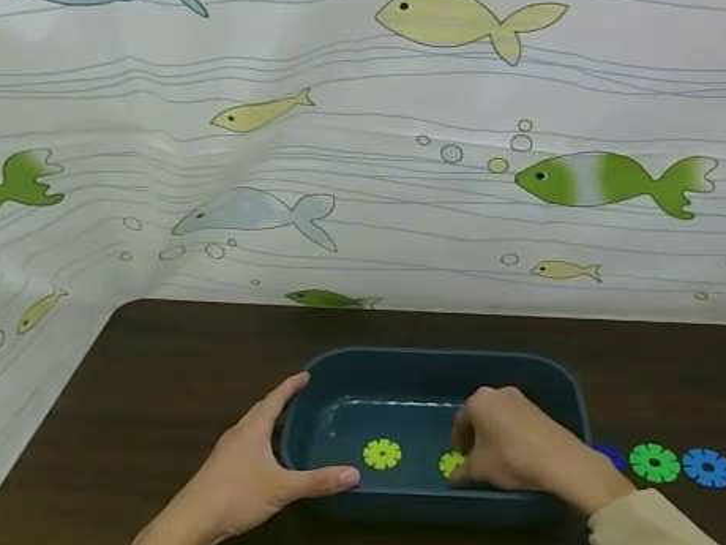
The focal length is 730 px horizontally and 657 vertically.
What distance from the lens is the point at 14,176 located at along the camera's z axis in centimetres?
64.4

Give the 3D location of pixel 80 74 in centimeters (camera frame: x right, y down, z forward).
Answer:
(-21.9, -17.2, 57.7)

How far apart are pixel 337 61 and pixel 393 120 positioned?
7.7 cm

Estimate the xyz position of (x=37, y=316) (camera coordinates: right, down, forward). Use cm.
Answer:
(-28.4, 4.1, 66.8)

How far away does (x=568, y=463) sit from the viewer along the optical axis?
0.51m

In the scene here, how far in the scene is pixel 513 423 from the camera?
1.820ft

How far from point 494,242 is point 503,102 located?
169 mm

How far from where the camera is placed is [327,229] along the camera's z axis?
733 mm

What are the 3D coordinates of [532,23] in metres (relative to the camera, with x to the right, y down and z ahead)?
(0.134, -0.217, 0.555)

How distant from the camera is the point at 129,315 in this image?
82.2 cm

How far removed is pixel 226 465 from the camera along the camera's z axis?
53.9 cm

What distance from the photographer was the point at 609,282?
0.73 metres

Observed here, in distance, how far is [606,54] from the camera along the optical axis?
21.94 inches

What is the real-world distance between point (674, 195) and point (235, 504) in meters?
0.46

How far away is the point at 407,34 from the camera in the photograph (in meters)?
0.57
